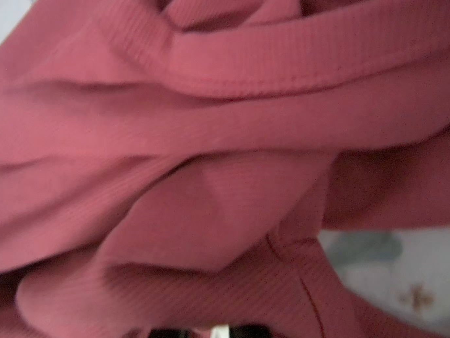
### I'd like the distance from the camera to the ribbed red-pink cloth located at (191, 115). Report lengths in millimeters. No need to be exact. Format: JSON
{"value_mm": 75}

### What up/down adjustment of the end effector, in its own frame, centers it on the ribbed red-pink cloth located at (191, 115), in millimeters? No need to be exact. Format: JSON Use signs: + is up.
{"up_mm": 66}

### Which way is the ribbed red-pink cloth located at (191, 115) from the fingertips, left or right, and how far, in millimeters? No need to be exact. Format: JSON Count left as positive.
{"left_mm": 5}

